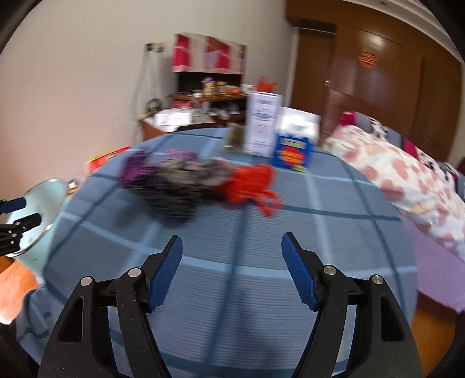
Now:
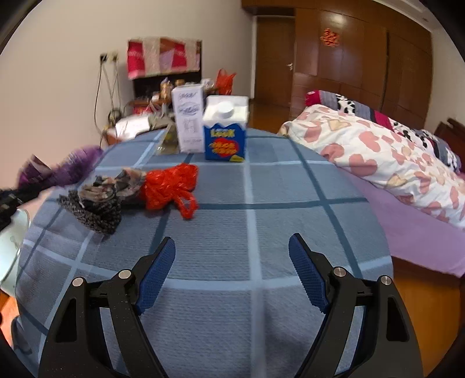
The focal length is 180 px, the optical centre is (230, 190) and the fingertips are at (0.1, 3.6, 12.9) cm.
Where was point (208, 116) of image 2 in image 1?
[280, 125]
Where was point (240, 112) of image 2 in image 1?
[311, 128]
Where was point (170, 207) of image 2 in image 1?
[249, 203]
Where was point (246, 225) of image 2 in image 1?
[317, 227]
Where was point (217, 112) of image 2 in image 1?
[289, 123]
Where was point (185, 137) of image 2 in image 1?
[254, 140]
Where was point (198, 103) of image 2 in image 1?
[273, 112]
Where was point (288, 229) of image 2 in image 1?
[347, 235]
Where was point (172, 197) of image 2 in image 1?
[253, 194]
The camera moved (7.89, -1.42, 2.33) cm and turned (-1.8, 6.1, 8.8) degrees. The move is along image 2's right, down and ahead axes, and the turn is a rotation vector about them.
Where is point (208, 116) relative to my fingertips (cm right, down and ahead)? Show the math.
In image 1: (280, 125)
Lens distortion: too large to triangulate
Estimated depth: about 28.2 cm
Right of the camera: about -3.6 cm
Down from the camera: about -12.4 cm
From the fingertips = (right, down, depth) - fingertips = (-3.6, -12.4, 28.2) - (0.1, 3.6, 12.9) = (-3.7, -16.0, 15.3) cm
Between the fingers? no
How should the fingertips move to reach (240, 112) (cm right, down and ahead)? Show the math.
In image 1: (311, 128)
Lens distortion: too large to triangulate
Estimated depth: about 27.8 cm
Right of the camera: about 1.8 cm
Down from the camera: about -13.0 cm
From the fingertips = (right, down, depth) - fingertips = (1.8, -13.0, 27.8) - (0.1, 3.6, 12.9) = (1.7, -16.6, 14.9) cm
Between the fingers? no
